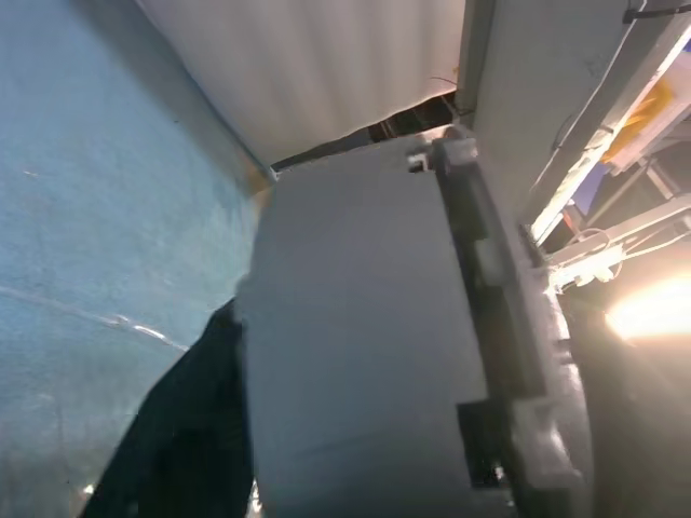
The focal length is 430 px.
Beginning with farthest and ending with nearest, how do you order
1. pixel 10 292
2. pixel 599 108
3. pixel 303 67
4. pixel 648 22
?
1. pixel 303 67
2. pixel 599 108
3. pixel 648 22
4. pixel 10 292

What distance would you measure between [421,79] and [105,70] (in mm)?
622

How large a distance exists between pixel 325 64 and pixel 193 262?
0.514 metres

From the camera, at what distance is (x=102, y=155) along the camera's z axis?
26.9 centimetres

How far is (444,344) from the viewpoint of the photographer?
61 mm

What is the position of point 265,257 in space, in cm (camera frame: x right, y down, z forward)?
(-1.4, -0.1, 7.2)

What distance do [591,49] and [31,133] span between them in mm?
482

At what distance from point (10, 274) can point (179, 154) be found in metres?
0.297

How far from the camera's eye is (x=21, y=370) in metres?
0.145

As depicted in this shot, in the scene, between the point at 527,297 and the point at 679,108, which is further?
the point at 679,108

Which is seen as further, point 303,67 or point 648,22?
point 303,67

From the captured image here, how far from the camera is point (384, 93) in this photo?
826mm

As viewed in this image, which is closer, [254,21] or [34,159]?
[34,159]

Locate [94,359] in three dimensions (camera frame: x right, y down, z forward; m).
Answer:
(-0.110, 0.042, 0.181)

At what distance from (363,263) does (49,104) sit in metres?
0.260

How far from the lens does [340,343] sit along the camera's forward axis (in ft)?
0.205

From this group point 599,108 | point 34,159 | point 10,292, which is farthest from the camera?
point 599,108

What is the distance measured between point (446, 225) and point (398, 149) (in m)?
0.019

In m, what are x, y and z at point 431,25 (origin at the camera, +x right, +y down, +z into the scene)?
(0.138, -0.398, 0.694)

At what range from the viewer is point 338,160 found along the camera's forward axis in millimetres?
80

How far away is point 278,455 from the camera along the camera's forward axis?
0.060m

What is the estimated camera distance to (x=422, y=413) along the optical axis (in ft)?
0.194

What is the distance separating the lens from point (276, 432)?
0.199 feet
